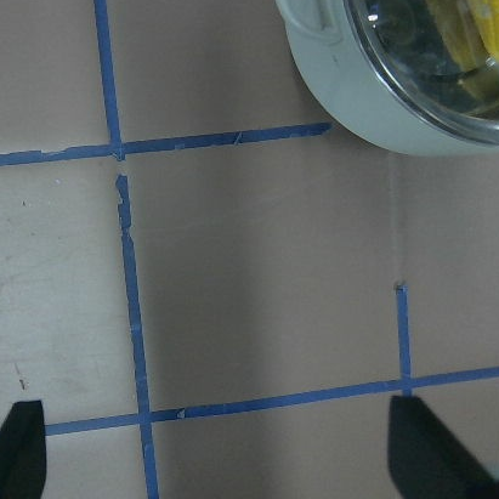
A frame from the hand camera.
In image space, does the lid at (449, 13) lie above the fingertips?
yes

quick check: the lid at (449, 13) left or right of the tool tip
right

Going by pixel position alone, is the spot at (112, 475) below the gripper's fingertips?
yes

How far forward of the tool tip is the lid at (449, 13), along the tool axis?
approximately 29.9 cm

